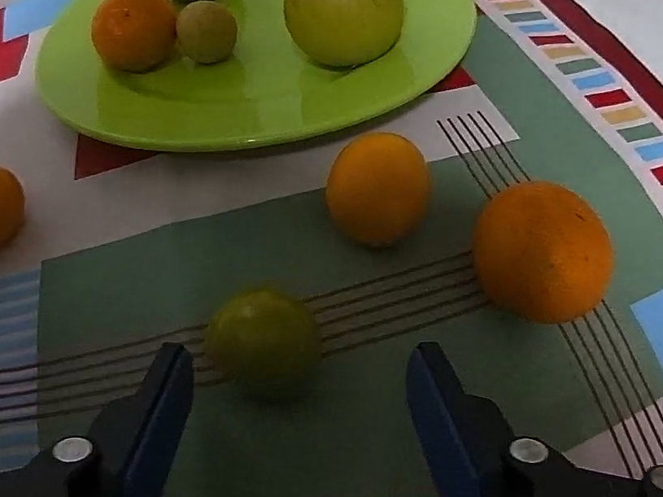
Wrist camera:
1. A gripper starting at the camera moves straight at a fixed speed. Which of the green citrus or the small brownish fruit seen at (205,31) takes more time to reach?
the small brownish fruit
2. Suppose the small brownish fruit seen at (205,31) gets flicked horizontally so it leaves the picture as soon as possible. Does it go right or left?
left
3. In a depth map coloured red for near and blue for far, would the green citrus be redder than the small brownish fruit seen at (205,31)?
yes
